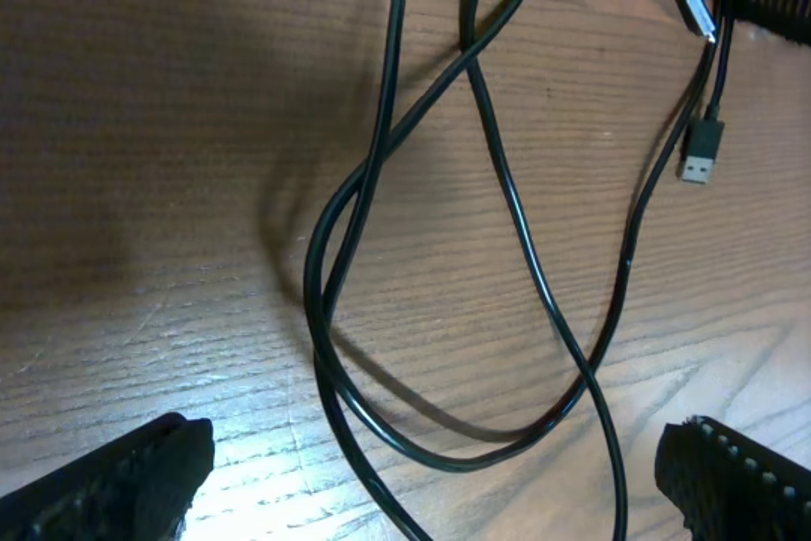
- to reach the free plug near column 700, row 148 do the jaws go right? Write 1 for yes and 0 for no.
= 1
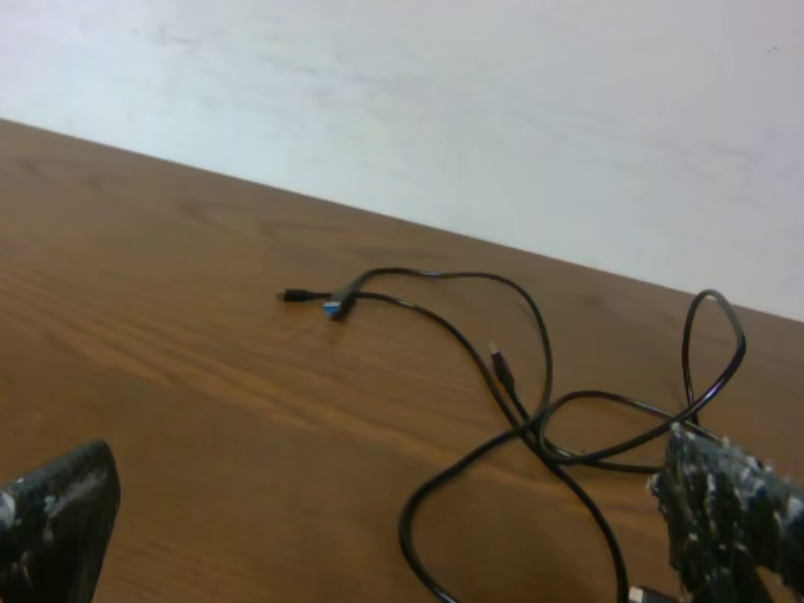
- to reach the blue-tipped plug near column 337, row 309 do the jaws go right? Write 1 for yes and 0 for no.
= 0
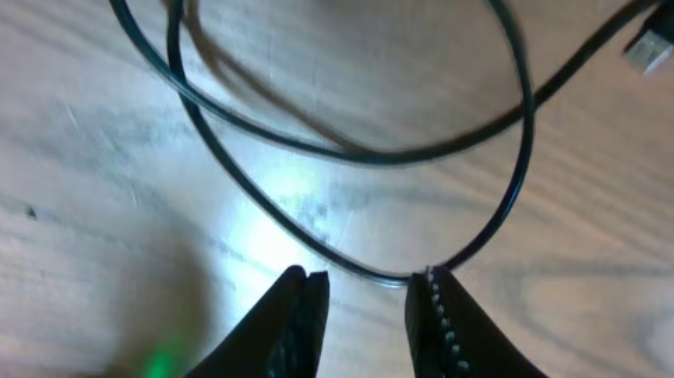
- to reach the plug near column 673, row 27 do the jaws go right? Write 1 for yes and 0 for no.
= 1
